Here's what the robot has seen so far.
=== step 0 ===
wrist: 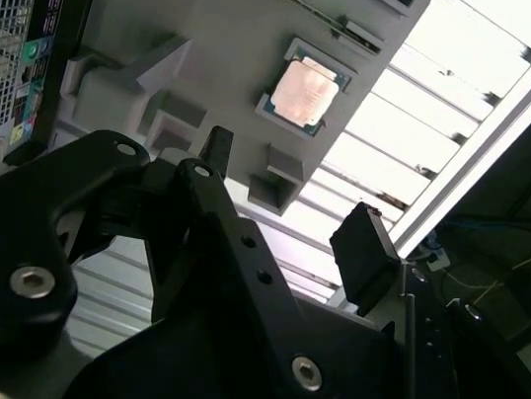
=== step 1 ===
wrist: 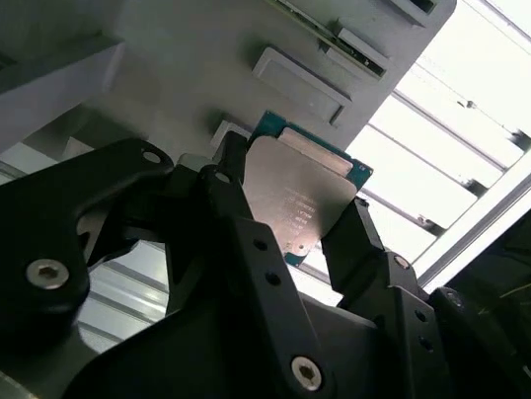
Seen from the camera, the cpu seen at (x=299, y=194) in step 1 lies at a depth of 14 cm.
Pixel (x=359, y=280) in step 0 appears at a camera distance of 13 cm.
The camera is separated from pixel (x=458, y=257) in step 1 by 29 cm.
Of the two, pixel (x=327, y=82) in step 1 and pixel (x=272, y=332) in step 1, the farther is pixel (x=327, y=82) in step 1.
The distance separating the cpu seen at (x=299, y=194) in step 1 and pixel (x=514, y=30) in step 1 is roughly 17 cm.
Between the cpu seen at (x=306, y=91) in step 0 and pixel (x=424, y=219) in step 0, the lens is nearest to the cpu seen at (x=306, y=91) in step 0.
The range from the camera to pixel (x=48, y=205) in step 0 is 7 cm.
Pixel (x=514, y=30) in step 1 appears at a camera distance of 21 cm.
